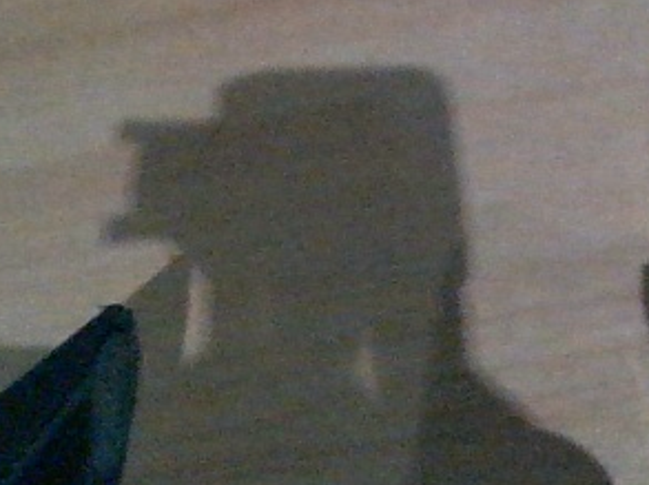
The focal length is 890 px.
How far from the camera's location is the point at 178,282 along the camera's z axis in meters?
0.163

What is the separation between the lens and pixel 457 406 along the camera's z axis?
14.2 cm

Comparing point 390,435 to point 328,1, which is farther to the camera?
point 328,1

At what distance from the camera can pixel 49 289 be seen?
0.547 feet

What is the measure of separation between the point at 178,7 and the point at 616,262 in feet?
0.368

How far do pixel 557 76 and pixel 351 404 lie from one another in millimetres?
76

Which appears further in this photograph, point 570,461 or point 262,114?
point 262,114

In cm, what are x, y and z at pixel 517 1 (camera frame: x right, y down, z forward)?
(4.1, -5.2, 18.2)

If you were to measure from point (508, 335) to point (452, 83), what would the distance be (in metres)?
0.055

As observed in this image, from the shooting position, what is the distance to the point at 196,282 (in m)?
0.162

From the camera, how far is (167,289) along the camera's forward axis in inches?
6.40

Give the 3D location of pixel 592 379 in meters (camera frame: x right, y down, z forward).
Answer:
(0.043, 0.022, 0.140)

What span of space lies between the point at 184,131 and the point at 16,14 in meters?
0.059

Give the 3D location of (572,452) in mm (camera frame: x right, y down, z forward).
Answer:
(38, 32, 135)

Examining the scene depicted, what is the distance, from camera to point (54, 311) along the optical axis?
0.164 meters

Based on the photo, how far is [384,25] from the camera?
185mm

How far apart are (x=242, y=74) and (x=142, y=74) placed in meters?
0.022

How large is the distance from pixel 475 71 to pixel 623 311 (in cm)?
5.8

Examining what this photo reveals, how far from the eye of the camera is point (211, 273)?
16.3cm

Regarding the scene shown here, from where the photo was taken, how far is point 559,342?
144 millimetres

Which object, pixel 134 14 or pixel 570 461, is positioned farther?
pixel 134 14
